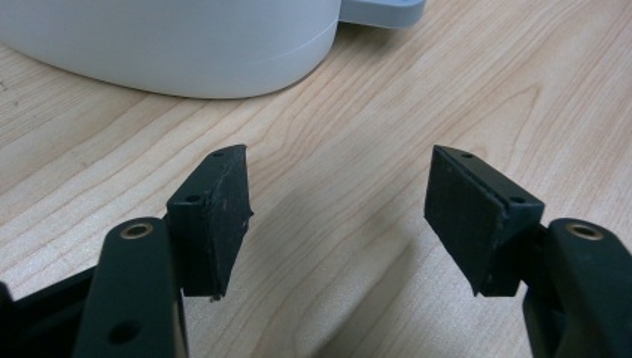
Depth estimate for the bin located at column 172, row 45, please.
0.112 m.
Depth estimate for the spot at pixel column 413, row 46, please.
0.158 m.
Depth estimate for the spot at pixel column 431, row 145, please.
0.131 m.
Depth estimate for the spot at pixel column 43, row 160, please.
0.121 m.
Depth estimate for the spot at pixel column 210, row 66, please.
0.119 m.
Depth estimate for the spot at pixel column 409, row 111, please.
0.139 m.
